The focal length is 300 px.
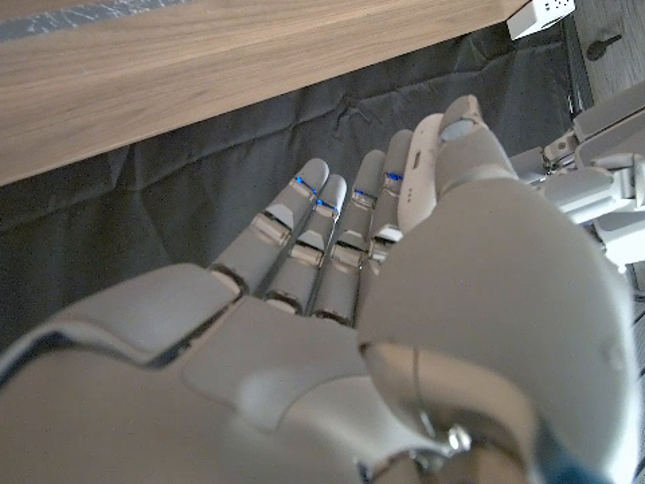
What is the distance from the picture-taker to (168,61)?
344 mm

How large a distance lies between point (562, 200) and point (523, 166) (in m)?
0.080

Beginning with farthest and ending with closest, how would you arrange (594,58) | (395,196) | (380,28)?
1. (594,58)
2. (380,28)
3. (395,196)

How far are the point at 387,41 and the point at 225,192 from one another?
0.375 meters

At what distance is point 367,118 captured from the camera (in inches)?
24.46

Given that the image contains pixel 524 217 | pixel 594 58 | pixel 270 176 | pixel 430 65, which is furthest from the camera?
pixel 594 58

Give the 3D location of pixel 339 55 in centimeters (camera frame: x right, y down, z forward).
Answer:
(3.1, -28.4, 50.3)

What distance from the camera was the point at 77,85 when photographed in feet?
1.066

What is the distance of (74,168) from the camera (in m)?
0.484

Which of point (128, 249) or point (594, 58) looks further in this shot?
point (594, 58)

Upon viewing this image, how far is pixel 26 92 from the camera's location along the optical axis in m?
0.307

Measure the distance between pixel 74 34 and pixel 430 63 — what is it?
637mm

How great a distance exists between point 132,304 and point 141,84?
1.249 feet

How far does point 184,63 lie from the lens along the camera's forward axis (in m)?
0.360

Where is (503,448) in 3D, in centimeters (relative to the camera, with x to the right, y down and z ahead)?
(2.8, 3.0, 4.3)

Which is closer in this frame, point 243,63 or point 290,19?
point 290,19

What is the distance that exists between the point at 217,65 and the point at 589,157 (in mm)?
392

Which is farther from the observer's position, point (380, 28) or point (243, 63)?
point (380, 28)

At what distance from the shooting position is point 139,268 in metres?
0.506

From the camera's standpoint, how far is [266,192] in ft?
1.834

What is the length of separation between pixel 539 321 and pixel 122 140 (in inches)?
21.68

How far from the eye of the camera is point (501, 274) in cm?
5.2

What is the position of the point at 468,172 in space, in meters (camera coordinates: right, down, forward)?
(0.037, -0.016, 0.073)
